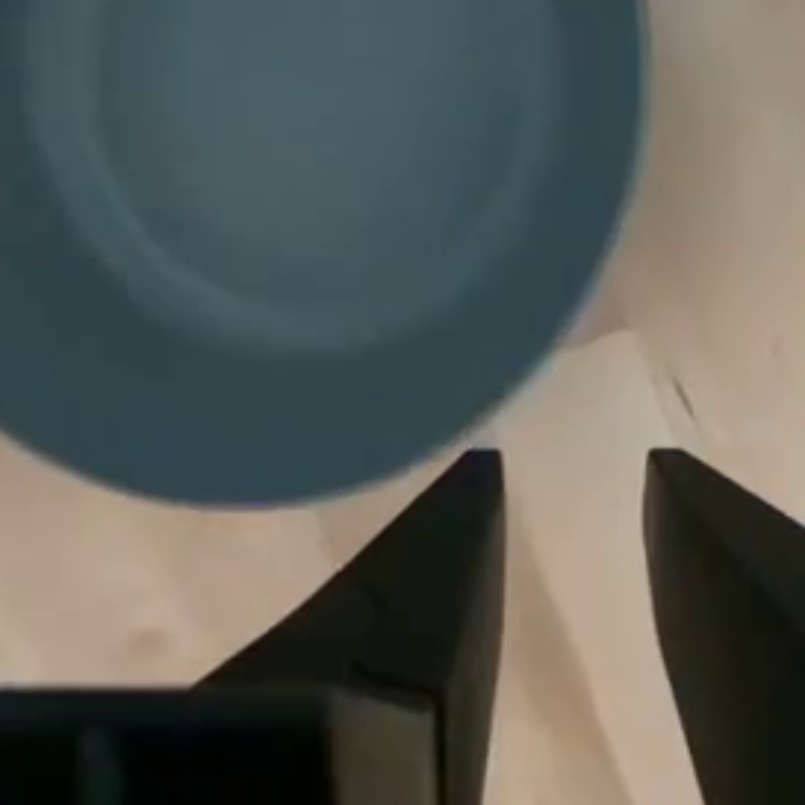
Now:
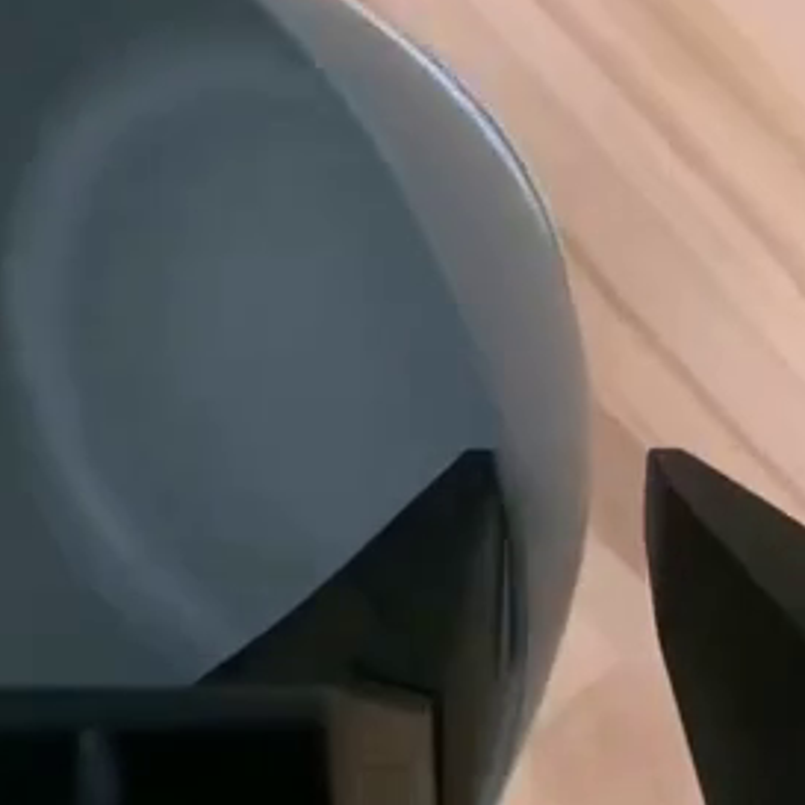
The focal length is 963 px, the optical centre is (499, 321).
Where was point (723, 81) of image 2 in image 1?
out of view
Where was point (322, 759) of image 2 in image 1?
on the gripper
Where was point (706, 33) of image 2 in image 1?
out of view
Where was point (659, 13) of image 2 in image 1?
out of view
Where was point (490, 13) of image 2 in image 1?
out of view
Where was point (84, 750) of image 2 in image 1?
on the gripper
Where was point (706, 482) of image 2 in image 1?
on the gripper
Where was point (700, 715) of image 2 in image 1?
on the gripper
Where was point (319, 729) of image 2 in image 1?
on the gripper
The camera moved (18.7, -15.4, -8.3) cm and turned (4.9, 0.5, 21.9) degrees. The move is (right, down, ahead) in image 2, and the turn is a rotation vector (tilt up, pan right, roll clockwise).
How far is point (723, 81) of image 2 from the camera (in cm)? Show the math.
In image 1: out of view, so can't triangulate
Depth ~ 25.4 cm
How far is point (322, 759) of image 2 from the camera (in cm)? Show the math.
In image 1: it moves with the camera, so can't triangulate
Depth ~ 3.5 cm
